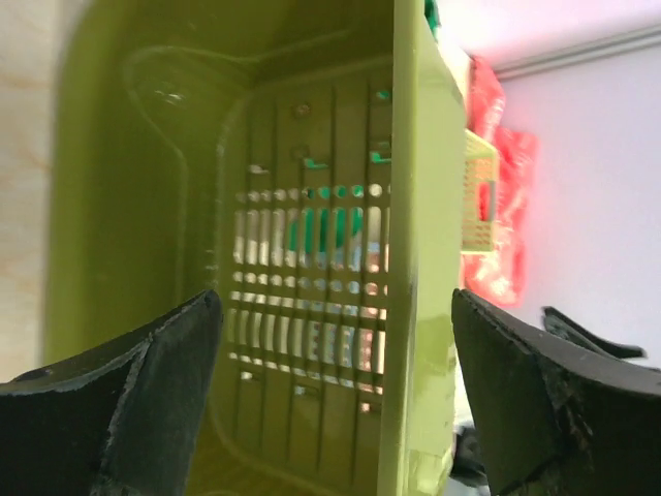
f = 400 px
Query: The spot at (206, 334) is how far from the camera? (Unit: centimeters) Tell me briefly.
Result: The range from the camera to the spot at (206, 334) is 13.0 centimetres.
Query: Is the camera more than 50 centimetres away from the spot at (232, 148)? Yes or no?
Result: No
Query: Measure the spot at (542, 47) to the spot at (42, 193), straight line. (Unit: centimeters) Tell me briefly.
Result: Between the spot at (542, 47) and the spot at (42, 193), the distance is 94.0 centimetres.
Query: Can you tell how far the spot at (149, 259) is from the camera? (Unit: centimeters) Tell me briefly.
Result: The spot at (149, 259) is at a depth of 35.0 centimetres.
